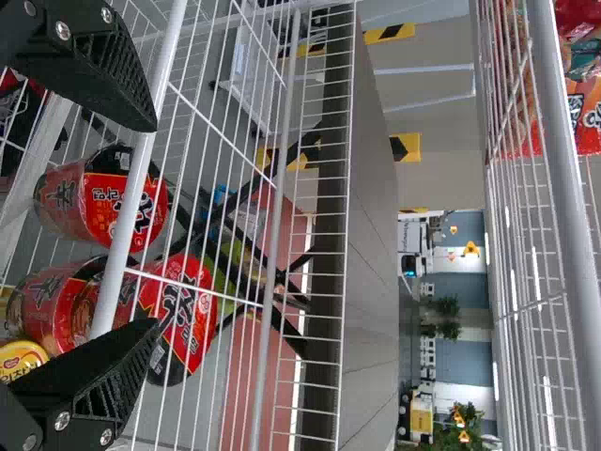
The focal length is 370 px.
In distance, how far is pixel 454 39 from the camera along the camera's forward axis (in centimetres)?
165.0

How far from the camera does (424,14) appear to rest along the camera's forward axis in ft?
5.711

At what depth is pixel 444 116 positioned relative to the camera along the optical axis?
60.86 inches

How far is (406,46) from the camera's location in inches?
67.97

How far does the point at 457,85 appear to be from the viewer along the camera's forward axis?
5.143 feet

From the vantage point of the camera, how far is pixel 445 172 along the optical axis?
5.576ft

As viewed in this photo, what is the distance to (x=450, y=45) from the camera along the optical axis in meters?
1.646
